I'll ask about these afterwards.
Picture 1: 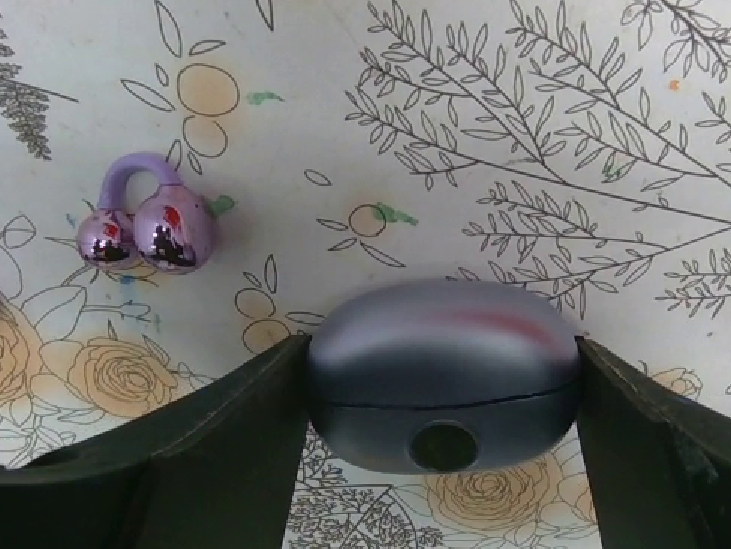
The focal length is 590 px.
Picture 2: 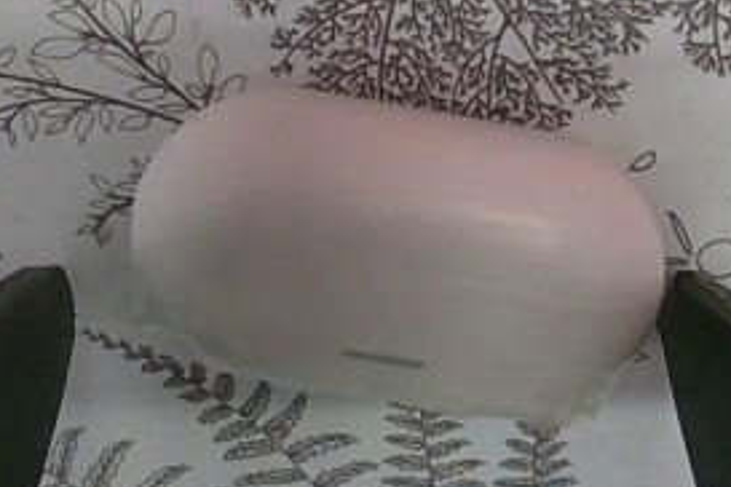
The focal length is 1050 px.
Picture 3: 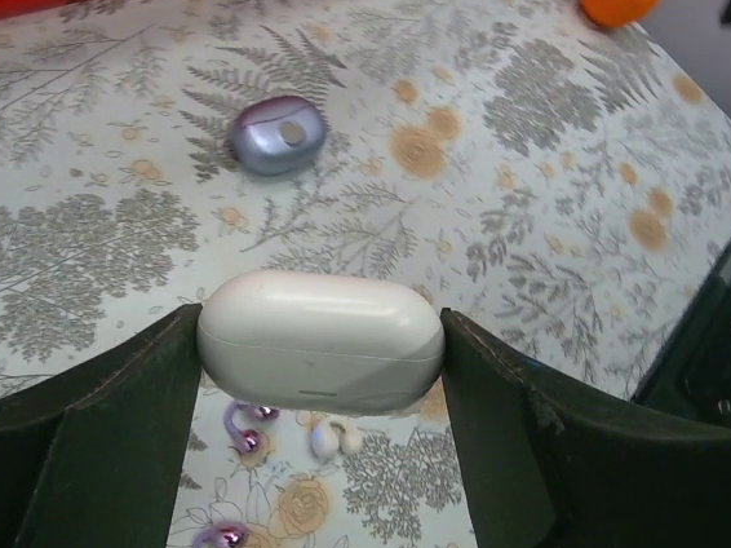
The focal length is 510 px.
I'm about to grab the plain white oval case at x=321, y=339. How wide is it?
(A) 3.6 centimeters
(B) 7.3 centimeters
A

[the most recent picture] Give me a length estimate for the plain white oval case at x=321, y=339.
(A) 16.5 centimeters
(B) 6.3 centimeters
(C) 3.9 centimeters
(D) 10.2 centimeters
B

